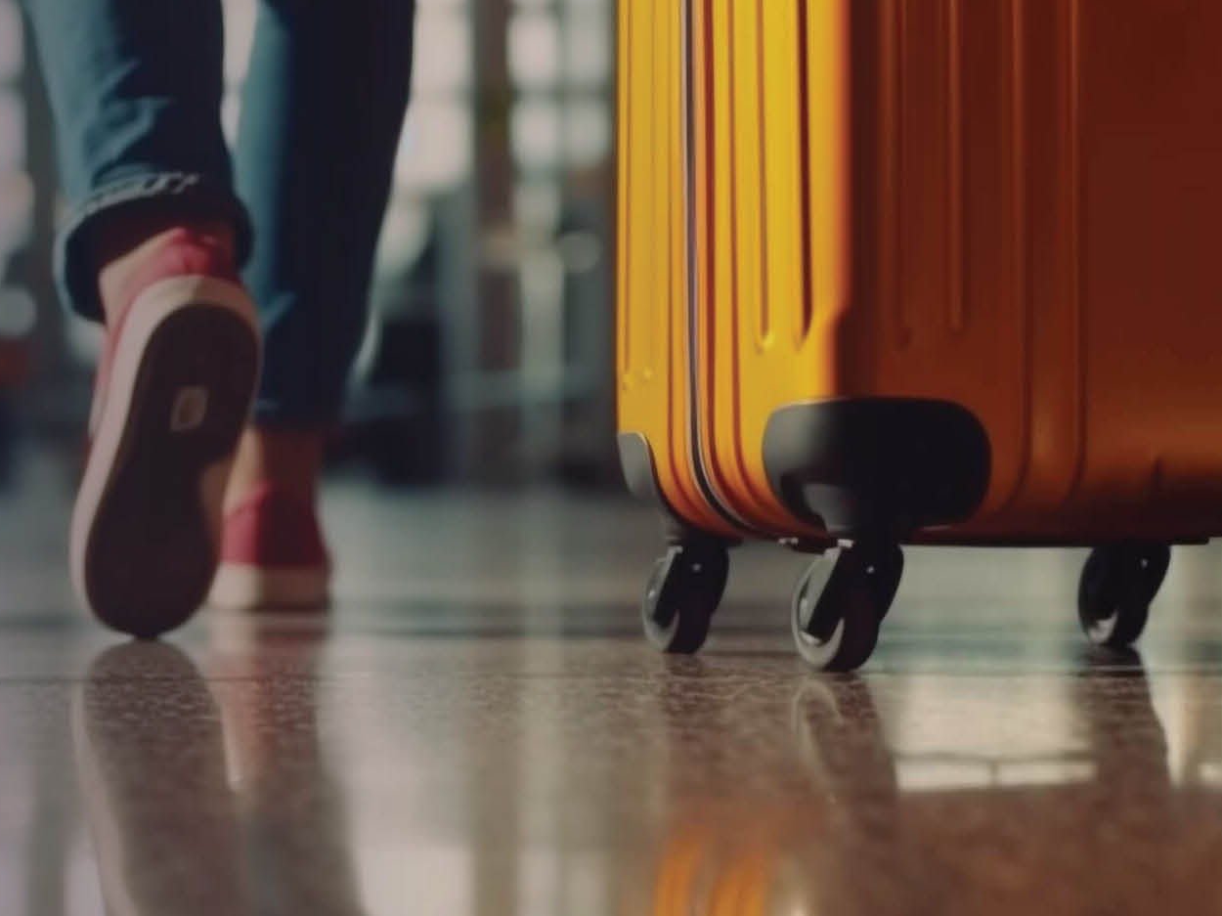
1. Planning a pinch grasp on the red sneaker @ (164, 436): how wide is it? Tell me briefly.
Looks like 0.08 metres.
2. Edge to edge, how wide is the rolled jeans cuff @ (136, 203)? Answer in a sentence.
I'd put it at 0.11 metres.
